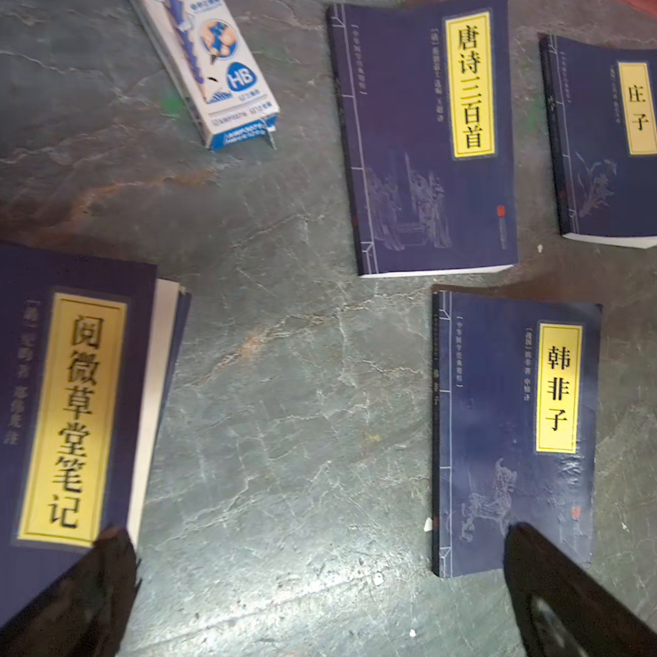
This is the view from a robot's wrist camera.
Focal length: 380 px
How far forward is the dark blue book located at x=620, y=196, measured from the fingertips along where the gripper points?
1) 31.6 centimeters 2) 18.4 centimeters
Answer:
1
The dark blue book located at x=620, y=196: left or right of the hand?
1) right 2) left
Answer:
1
